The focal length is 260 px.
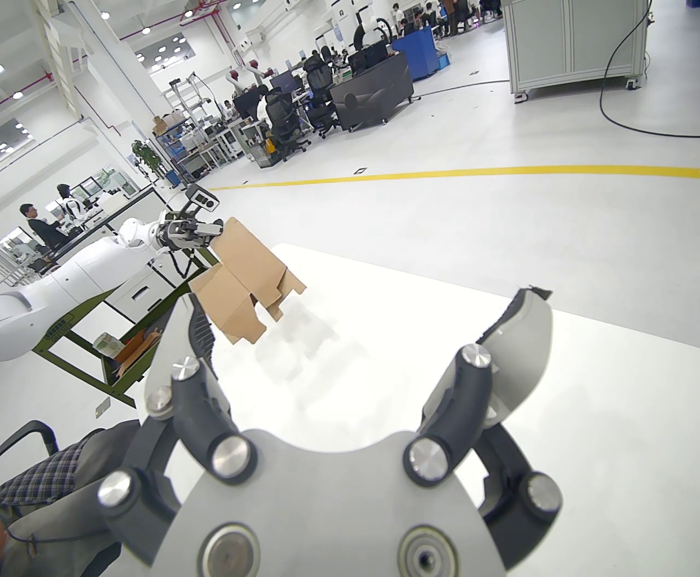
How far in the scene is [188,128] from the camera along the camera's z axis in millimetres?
4090

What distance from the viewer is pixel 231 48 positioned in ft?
18.26

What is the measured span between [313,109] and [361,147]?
112.8 centimetres

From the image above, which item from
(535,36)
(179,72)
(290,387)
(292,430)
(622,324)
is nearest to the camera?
(292,430)

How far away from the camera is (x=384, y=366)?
0.42m

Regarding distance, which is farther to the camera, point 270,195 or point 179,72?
point 179,72

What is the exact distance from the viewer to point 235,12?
17.342 feet

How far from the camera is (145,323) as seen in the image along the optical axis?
1.13 meters

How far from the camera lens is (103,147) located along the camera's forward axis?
413.5cm

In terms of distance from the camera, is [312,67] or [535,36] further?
[312,67]

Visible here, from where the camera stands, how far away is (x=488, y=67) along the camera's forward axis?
3317 mm

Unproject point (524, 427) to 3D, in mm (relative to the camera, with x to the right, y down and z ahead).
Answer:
(213, 182, 289)

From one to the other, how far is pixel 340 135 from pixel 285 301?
3.76 meters

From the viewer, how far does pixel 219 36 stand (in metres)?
5.49

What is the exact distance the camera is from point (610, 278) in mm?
941

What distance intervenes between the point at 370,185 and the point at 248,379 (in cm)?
209.1

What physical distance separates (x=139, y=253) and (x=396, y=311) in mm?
556

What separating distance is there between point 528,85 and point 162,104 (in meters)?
5.23

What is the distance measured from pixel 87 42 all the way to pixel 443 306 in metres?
5.96

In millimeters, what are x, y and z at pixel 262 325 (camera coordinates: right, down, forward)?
(-144, 93, 463)

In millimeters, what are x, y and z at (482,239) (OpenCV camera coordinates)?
(739, -183, 1371)

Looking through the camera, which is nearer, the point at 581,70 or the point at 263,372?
the point at 263,372

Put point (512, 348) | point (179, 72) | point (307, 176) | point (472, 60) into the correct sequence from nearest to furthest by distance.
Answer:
point (512, 348) < point (307, 176) < point (472, 60) < point (179, 72)
